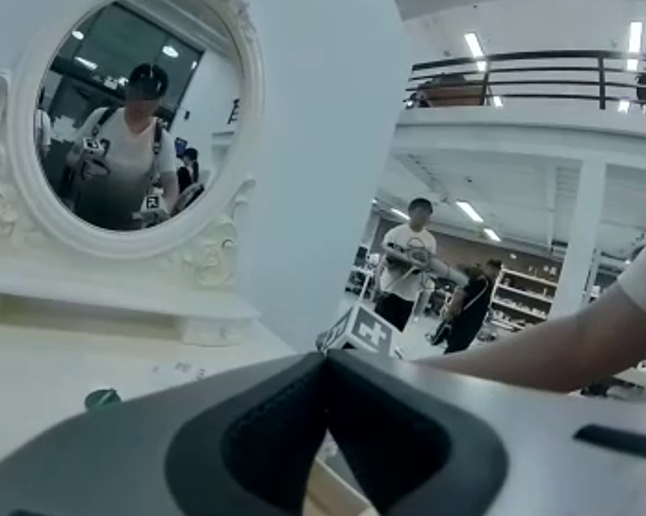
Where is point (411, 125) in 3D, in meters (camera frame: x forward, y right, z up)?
(3.062, 1.081, 1.586)

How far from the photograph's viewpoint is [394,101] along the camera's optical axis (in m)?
1.084

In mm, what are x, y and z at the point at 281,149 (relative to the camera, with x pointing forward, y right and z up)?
(747, -119, 306)

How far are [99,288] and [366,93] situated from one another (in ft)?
3.381

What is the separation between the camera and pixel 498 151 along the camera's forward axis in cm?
240.5

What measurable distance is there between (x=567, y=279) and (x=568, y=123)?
1398 mm

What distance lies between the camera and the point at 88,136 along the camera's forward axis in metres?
0.434

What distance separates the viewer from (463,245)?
5.068 meters

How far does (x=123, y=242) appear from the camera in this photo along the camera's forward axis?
532 millimetres

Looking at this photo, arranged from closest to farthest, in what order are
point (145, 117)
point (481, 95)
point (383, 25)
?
point (145, 117)
point (383, 25)
point (481, 95)

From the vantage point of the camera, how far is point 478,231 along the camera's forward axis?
472.0 centimetres

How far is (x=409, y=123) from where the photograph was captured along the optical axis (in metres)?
3.013

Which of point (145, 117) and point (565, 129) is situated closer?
point (145, 117)

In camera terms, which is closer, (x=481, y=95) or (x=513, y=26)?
(x=481, y=95)

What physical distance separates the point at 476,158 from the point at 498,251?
8.210 ft

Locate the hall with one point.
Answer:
(409, 277)

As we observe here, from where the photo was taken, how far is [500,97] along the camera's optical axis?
8.162 feet

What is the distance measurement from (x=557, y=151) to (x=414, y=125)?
1606 mm
